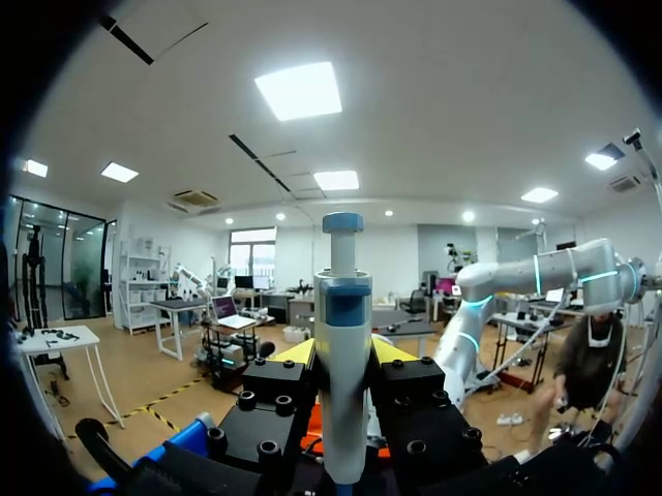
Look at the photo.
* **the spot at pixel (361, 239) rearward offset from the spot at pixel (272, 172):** 2.7 meters
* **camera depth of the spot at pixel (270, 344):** 1.9 meters
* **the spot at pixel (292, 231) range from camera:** 5.7 meters
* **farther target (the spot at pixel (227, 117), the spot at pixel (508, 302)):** the spot at pixel (508, 302)
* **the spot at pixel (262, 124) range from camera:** 1.7 meters
